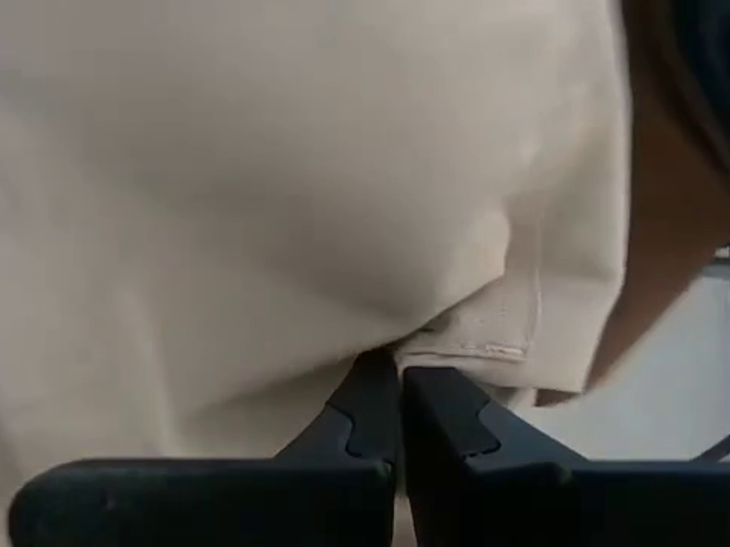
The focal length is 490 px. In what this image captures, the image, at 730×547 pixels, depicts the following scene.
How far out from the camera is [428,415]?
0.238ft

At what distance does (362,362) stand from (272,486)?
0.189 feet

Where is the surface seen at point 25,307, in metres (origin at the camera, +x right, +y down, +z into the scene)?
(-0.103, 0.010, 0.143)

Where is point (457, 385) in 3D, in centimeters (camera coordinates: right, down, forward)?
(1.5, 1.8, 8.2)

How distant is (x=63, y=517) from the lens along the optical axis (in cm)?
3.4

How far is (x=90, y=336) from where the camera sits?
15.2 cm

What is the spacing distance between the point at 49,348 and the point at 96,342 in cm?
1.3

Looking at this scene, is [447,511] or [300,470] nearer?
[300,470]

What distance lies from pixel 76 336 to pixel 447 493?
133 mm

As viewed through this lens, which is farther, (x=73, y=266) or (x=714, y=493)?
(x=73, y=266)

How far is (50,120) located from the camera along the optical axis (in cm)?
14.7

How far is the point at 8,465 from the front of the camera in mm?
139

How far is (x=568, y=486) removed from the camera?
0.124 feet

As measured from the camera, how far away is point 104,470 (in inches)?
1.33

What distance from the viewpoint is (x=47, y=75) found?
0.479 feet

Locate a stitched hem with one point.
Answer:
[482, 348]

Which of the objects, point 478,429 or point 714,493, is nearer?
point 714,493

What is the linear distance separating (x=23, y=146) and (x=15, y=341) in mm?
59
